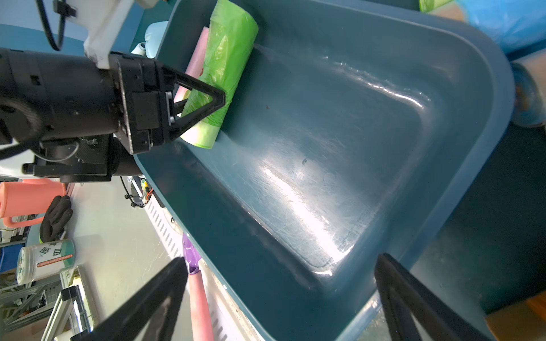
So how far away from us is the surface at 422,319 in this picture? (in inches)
The depth is 2.6 inches.
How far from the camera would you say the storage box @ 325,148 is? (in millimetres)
Looks like 215 millimetres.
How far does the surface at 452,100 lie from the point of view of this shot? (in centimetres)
Looks like 14.4 centimetres.
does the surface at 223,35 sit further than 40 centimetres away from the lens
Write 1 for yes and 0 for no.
0
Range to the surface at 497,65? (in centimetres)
The surface at 497,65 sits about 10.3 centimetres away.
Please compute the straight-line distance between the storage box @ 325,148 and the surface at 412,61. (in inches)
Around 4.0 inches, point to point.
